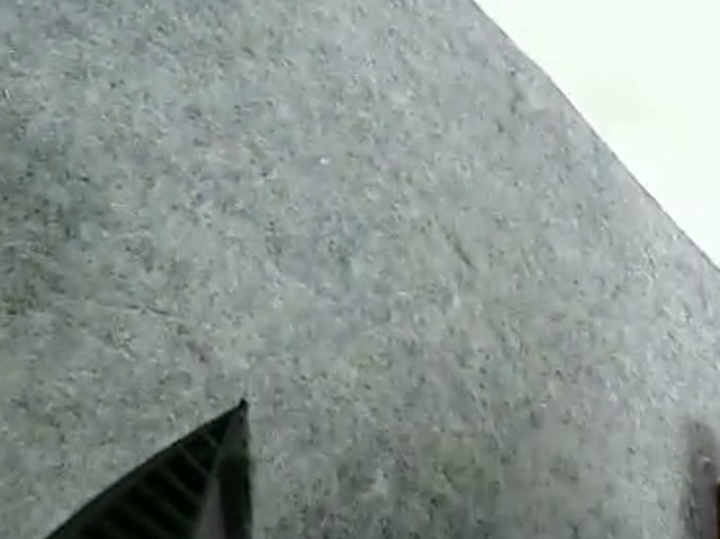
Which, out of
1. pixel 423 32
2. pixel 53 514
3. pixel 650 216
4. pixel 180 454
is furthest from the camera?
pixel 650 216

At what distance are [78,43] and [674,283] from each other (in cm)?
34.5

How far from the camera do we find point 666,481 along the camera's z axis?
0.378 m

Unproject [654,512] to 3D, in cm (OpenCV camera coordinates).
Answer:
(11.8, 9.8, 36.0)

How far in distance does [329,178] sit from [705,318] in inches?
10.85

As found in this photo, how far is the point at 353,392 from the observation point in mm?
264

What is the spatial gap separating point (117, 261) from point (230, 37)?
0.110 meters

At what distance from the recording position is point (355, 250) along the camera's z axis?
29.7 centimetres

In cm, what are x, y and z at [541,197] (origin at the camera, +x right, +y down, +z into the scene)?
(8.3, -3.3, 41.2)

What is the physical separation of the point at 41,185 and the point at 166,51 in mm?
76

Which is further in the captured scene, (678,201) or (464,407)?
(678,201)

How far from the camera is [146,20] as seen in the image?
27.4 centimetres

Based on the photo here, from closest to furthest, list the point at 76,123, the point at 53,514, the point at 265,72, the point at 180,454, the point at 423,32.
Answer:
1. the point at 180,454
2. the point at 53,514
3. the point at 76,123
4. the point at 265,72
5. the point at 423,32

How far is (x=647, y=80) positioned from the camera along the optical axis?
1.534 feet

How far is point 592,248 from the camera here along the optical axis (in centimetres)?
42.6

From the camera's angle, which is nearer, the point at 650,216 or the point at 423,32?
the point at 423,32

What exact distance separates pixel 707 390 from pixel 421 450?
23.1 cm

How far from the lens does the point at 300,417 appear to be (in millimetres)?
245

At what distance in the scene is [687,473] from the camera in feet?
1.299

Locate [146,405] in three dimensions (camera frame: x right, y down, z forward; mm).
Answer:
(-52, 33, 210)

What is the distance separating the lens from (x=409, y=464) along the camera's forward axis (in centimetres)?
26.8

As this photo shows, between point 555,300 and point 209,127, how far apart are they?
0.584ft

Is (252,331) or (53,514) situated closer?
(53,514)
